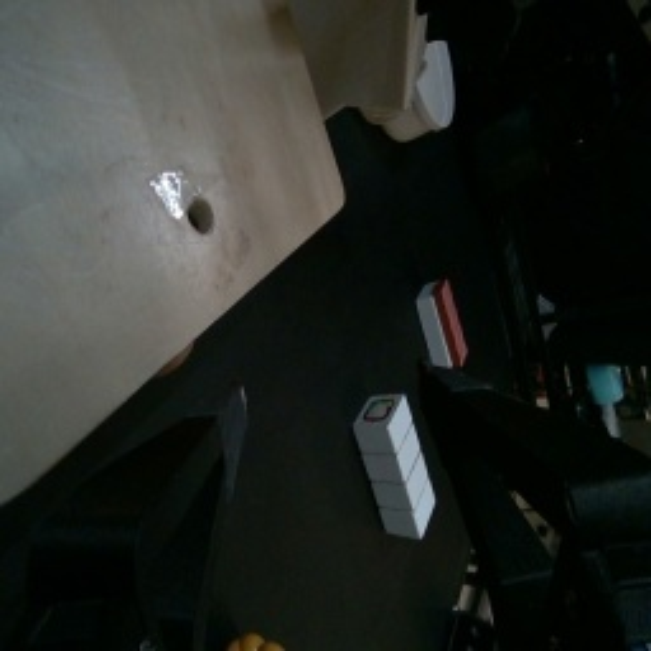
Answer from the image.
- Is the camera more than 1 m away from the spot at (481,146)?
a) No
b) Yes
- a)
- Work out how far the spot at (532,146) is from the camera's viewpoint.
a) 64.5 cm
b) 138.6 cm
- a)
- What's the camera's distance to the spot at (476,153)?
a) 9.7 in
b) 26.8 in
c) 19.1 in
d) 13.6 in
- b)
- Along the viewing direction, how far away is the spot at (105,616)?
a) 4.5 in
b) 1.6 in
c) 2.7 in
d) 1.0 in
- c)
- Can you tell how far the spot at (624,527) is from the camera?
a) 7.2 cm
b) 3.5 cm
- a)
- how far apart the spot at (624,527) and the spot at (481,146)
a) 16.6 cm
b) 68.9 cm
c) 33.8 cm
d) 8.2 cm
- b)
